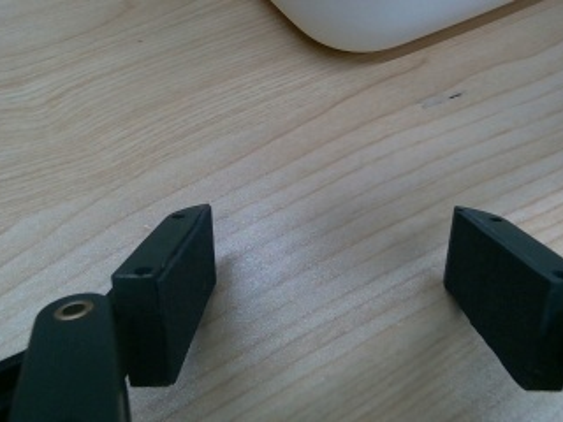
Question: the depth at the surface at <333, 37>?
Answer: Approx. 14.1 centimeters

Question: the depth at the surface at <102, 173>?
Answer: Approx. 12.7 centimeters

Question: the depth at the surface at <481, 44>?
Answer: Approx. 15.5 centimeters

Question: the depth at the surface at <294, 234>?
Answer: Approx. 11.5 centimeters

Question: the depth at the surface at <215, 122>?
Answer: Approx. 13.7 centimeters

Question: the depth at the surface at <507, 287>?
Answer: Approx. 6.8 centimeters

